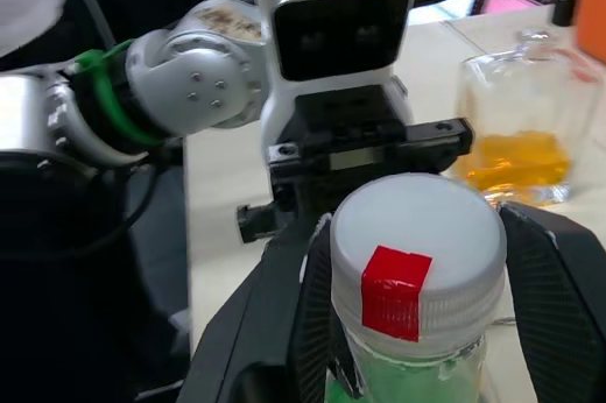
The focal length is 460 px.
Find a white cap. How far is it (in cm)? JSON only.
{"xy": [410, 309], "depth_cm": 8.0}
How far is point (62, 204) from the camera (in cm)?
26.5
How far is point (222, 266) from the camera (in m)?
0.341
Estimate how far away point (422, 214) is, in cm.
9.3
